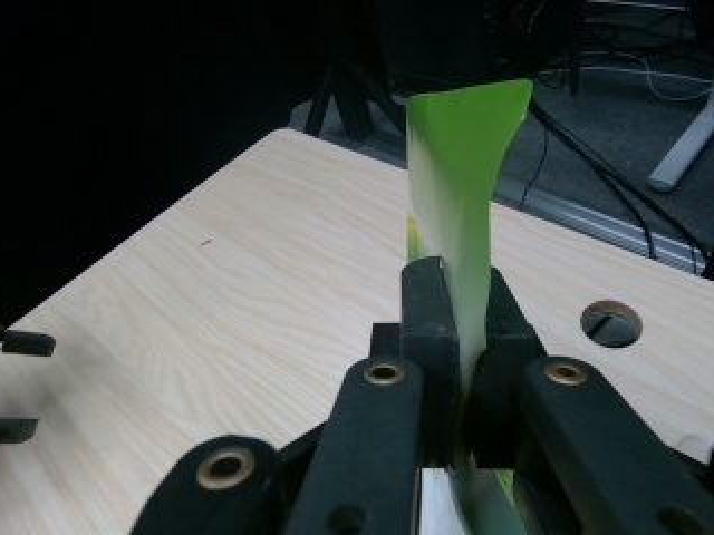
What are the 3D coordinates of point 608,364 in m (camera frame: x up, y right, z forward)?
(-0.079, 0.204, 0.374)

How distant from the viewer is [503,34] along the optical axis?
68.02 inches

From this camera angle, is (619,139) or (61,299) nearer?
(61,299)

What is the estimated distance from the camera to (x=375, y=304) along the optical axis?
1.574 ft

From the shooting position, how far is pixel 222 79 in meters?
1.29

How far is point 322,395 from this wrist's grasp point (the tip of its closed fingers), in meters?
0.34

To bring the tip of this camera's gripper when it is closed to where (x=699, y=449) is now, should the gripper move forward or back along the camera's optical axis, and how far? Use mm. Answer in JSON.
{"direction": "forward", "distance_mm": 202}

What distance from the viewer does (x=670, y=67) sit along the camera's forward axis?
1.64 m

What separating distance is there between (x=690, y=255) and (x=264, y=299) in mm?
1106

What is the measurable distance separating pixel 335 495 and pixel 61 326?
2.046 ft

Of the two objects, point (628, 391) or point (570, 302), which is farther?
point (570, 302)

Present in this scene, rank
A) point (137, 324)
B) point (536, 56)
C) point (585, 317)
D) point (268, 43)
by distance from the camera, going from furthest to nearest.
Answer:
point (536, 56), point (268, 43), point (137, 324), point (585, 317)

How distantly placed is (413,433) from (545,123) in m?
1.73

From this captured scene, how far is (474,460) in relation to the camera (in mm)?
84

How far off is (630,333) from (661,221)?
1010 millimetres

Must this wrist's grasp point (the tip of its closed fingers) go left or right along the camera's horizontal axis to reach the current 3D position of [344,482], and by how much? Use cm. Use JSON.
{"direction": "left", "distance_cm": 2.1}

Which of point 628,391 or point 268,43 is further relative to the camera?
point 268,43

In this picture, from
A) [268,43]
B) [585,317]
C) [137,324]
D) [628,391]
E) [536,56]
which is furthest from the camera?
[536,56]

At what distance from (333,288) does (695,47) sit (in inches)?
74.18

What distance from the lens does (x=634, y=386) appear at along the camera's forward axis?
35.8cm

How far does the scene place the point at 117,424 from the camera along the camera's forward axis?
46.8 cm

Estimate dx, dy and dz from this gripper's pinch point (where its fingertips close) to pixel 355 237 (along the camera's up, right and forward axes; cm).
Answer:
(4.2, -2.0, 43.8)

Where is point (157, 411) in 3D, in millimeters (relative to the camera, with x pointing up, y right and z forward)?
(-133, -183, 465)

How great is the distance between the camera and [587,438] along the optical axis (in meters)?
0.06

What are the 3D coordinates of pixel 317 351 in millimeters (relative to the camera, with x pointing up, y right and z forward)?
(-79, -36, 461)

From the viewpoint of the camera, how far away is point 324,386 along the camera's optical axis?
433 mm

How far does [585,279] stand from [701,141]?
4.065 feet
